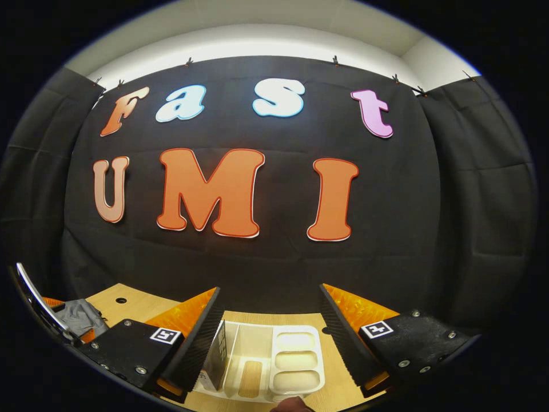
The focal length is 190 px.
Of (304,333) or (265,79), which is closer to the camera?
(304,333)

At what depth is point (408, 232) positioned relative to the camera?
0.577 metres

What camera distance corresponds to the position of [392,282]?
23.29 inches

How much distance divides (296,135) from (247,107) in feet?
0.680

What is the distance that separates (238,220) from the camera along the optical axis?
0.566 meters

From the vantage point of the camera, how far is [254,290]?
60.3 centimetres

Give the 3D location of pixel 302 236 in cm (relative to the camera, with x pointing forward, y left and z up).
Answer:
(57.6, -9.1, -10.8)

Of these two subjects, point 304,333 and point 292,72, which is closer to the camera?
point 304,333

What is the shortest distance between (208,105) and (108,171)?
1.692 feet

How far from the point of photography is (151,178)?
54.9cm

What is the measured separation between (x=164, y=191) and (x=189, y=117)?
1.048 feet

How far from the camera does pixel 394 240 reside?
0.579m

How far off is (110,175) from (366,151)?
100.0cm

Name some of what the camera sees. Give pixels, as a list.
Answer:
- book (217, 357)
- grey schoolbag (79, 318)
- cream bookshelf (268, 361)

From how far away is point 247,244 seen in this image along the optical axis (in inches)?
22.71

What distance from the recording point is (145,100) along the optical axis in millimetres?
525

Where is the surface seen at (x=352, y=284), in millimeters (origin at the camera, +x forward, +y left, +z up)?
(593, -300, -333)

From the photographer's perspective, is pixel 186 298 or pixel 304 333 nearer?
pixel 304 333
